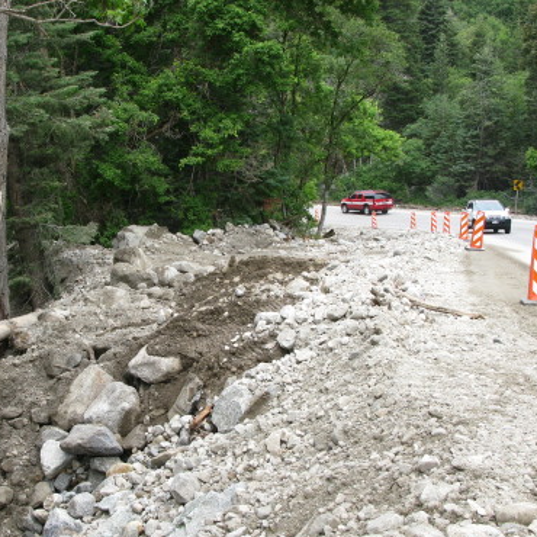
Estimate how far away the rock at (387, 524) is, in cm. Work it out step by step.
Endpoints: (365, 529), (403, 517)
Physical size ≈ 28.6 cm
Apparent size = √((403 - 365)² + (529 - 517)²) = 40 px
Focal length ≈ 690 px
Distance = focal length × physical size / apparent size = 690 × 28.6 / 40 = 493.4 cm
